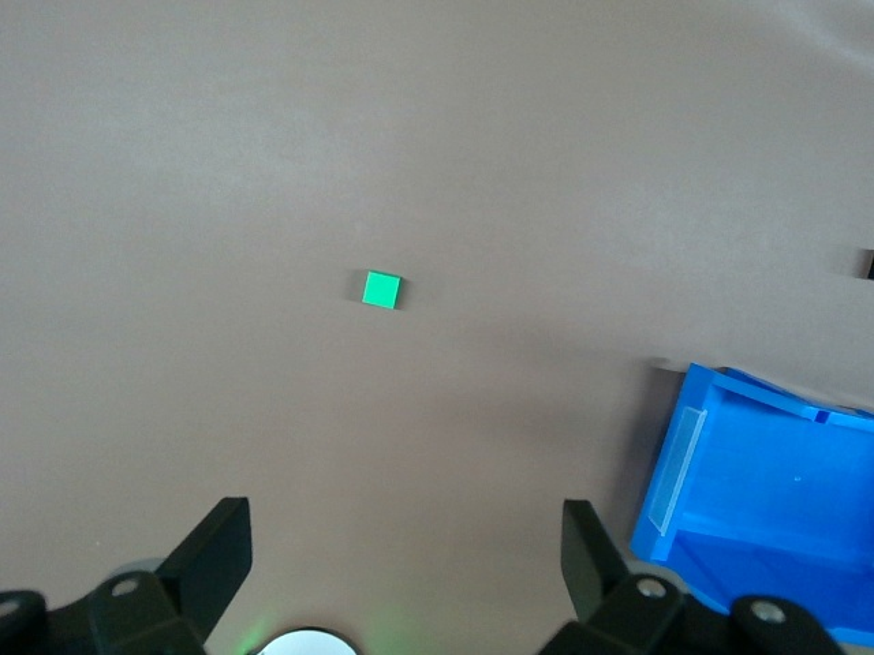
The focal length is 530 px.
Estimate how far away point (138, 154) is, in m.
0.572
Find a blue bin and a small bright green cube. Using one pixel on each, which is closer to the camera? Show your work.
Blue bin: at (759, 504), depth ≈ 67.5 cm
Small bright green cube: at (380, 289), depth ≈ 58.0 cm
Comparison: 58.0 < 67.5
Closer to the camera: small bright green cube
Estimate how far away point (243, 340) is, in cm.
61.5
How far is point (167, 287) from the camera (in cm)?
60.0
